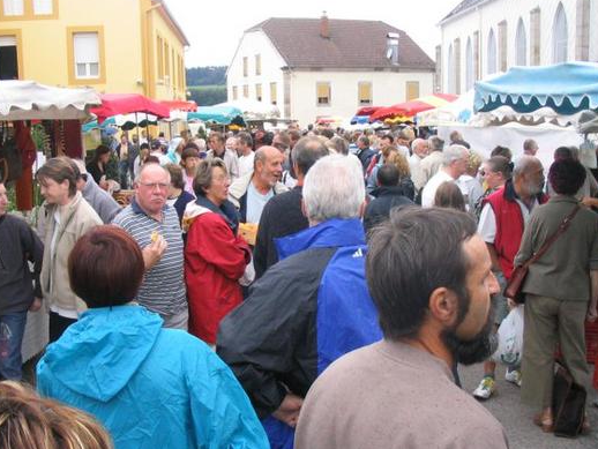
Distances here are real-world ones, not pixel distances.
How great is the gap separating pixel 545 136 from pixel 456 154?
8429 mm

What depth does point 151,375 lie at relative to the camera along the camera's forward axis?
90.6 inches

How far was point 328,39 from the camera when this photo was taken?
66.4 meters

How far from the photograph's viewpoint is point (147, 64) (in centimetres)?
3251

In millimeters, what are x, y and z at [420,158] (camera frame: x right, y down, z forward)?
(2159, -1166, 13601)

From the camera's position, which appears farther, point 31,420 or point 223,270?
point 223,270

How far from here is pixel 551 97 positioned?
560cm

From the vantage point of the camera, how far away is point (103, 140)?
18112 mm

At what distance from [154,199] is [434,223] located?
11.2 feet

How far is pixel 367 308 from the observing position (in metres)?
2.50

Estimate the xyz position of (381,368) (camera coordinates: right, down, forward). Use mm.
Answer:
(186, 325, 1716)

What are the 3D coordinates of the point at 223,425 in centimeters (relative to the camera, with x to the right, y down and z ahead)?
(-23, 61, 229)

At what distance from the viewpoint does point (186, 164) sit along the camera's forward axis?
10080 millimetres

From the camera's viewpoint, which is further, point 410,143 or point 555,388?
point 410,143

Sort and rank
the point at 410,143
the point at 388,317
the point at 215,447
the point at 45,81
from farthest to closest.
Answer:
the point at 45,81, the point at 410,143, the point at 215,447, the point at 388,317

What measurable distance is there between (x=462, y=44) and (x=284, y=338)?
39.1 meters

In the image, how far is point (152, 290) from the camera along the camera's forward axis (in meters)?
4.91

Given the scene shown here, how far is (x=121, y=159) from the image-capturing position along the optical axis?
65.0 ft

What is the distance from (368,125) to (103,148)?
22.1 m

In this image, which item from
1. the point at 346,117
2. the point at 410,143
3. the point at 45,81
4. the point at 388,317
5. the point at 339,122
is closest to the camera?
the point at 388,317

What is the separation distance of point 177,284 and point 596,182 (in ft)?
17.8

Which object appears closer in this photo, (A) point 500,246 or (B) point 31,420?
(B) point 31,420

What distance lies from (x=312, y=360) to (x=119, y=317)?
0.69 meters
